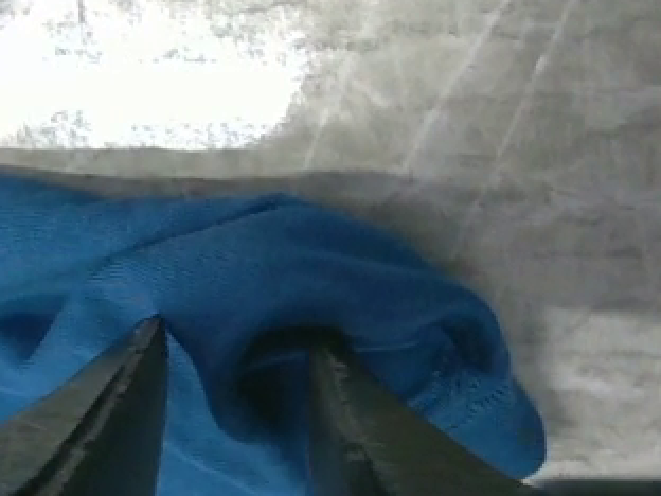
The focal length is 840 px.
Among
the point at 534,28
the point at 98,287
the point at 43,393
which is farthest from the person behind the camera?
the point at 43,393

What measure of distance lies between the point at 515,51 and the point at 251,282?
5.8 centimetres

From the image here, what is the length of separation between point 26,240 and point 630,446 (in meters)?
0.127

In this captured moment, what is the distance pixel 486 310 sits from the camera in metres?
0.148

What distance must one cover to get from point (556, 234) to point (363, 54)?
4.7cm

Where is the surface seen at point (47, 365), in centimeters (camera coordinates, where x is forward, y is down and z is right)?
(17.3, 2.5, -6.0)

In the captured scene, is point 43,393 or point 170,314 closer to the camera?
point 170,314

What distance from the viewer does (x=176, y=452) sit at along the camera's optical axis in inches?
6.86

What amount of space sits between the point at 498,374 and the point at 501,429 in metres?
0.013

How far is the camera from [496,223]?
15.2cm

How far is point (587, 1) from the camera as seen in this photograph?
0.130 metres

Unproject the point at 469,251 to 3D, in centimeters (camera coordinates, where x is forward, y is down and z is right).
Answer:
(15.7, 0.1, 2.5)

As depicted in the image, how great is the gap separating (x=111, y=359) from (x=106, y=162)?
0.057m

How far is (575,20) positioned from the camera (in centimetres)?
13.1

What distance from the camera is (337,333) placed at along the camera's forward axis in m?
0.142

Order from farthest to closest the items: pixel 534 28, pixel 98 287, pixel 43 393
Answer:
pixel 43 393 → pixel 98 287 → pixel 534 28

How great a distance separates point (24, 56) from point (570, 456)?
136 mm

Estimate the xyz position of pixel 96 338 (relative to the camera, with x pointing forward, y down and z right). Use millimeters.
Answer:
(162, 18, -46)

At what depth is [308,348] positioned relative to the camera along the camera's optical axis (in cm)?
14.4

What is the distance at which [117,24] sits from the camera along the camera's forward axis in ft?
0.490

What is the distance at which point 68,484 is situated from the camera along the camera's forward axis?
7.9 centimetres

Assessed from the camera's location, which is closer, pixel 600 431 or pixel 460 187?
pixel 460 187

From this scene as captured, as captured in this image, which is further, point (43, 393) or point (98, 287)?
point (43, 393)
